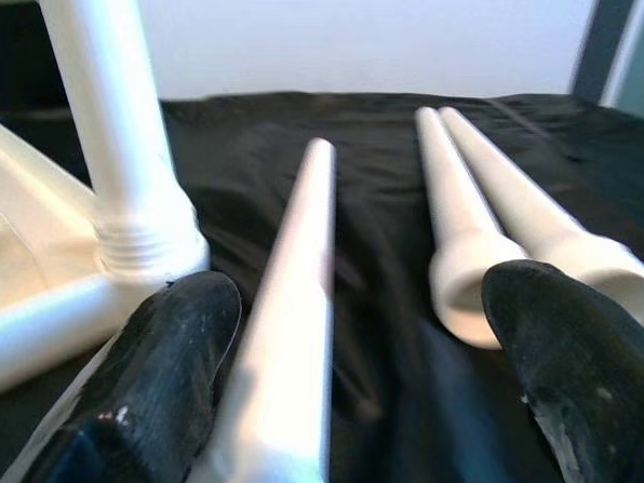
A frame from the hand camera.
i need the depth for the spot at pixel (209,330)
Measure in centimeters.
7.8 cm
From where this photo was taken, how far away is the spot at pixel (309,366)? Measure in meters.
0.146 m
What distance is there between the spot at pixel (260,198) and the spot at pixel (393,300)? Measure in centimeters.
14.7 cm
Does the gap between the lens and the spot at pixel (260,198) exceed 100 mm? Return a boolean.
True
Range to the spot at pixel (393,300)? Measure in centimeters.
22.2 cm
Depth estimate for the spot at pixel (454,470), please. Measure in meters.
0.153 m
